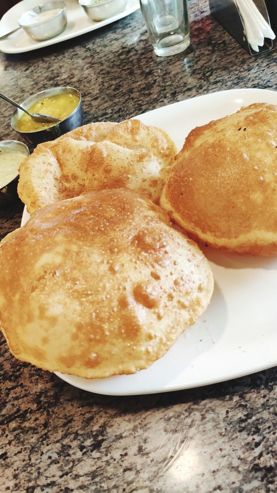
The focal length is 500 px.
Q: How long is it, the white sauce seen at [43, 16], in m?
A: 0.056 metres
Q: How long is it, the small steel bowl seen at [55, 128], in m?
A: 0.080 metres
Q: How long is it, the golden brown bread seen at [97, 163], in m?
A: 0.144 metres
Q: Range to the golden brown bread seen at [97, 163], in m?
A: 0.445 metres
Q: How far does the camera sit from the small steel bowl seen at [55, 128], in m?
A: 0.546 metres
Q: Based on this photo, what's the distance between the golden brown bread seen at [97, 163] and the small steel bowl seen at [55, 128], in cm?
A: 12.8 centimetres
